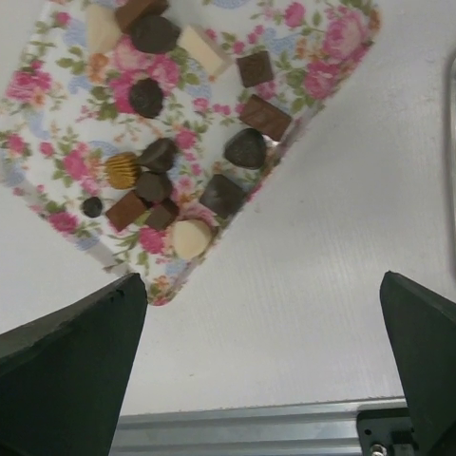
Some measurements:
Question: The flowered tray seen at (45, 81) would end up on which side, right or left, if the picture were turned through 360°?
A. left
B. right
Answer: A. left

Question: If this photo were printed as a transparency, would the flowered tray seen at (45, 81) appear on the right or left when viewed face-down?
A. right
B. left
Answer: A. right

